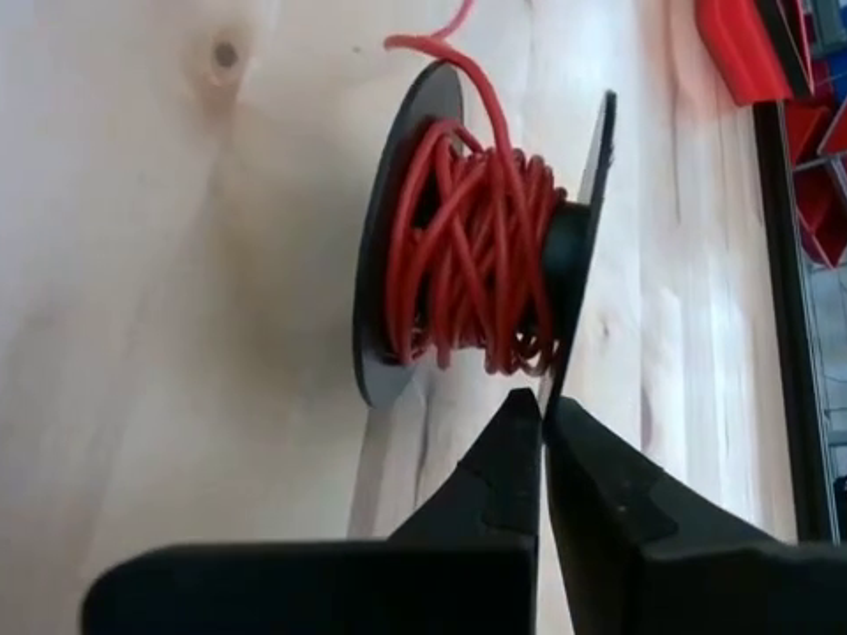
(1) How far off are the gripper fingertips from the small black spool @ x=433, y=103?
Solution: 0.061 m.
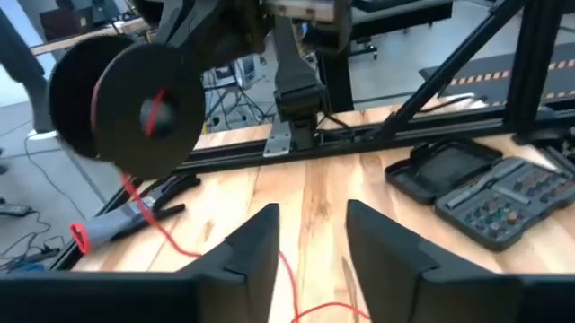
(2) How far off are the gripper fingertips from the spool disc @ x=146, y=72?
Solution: 0.126 m.
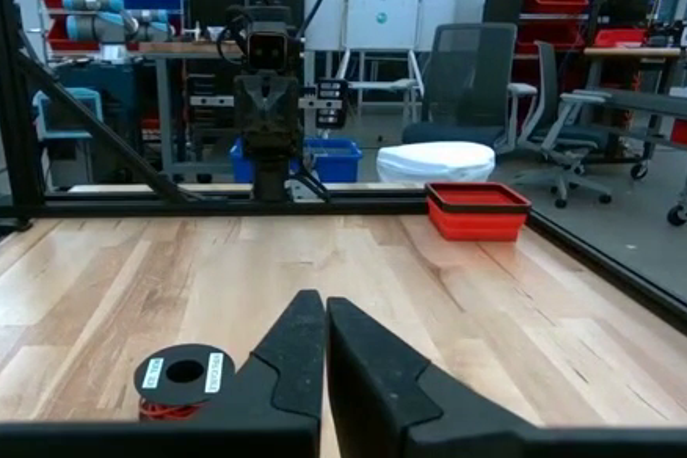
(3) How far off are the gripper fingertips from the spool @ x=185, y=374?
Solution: 0.265 m.
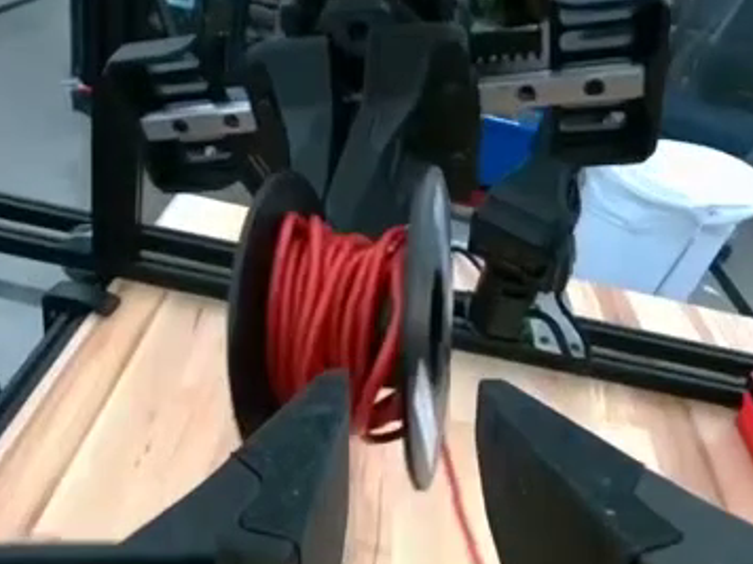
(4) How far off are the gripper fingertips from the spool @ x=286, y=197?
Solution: 0.061 m.
